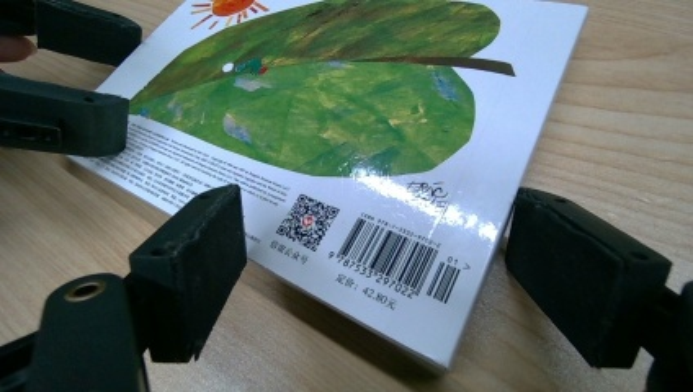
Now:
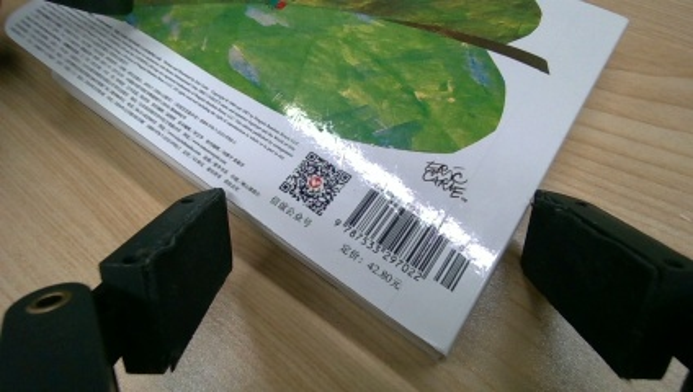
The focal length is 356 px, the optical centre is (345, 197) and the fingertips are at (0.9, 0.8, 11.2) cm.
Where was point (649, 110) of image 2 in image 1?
[604, 95]
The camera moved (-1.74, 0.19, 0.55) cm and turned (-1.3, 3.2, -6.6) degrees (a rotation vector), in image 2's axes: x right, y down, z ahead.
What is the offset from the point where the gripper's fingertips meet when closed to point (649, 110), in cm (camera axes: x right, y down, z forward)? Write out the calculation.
Match in image 1: (604, 95)
Lens distortion: small
Without the rotation = (604, 95) rotated by (1.3, -3.2, 6.6) degrees = (586, 119)
Disparity in x = 586 − 649 = -63 px
Pixels from centre = 586 − 345 = 241 px
Depth = (focal length × move right − pixels from centre × move ahead) ÷ disparity = (356 × (-1.74) − 241 × 0.55) ÷ (-63) = (-619.44 − 132.55) ÷ (-63) = -751.99 ÷ (-63) = 11.9 cm
Right of the camera = (x − centre x) × depth ÷ focal length = (649 − 345) × 11.9 ÷ 356 = 10.2 cm
Down from the camera = (y − centre y) × depth ÷ focal length = (110 − 197) × 11.9 ÷ 356 = -2.9 cm
Offset = (right, down, depth) − fingertips = (10.2, -2.9, 11.9) − (0.9, 0.8, 11.2) = (9.3, -3.7, 0.7) cm
Between the fingers? no
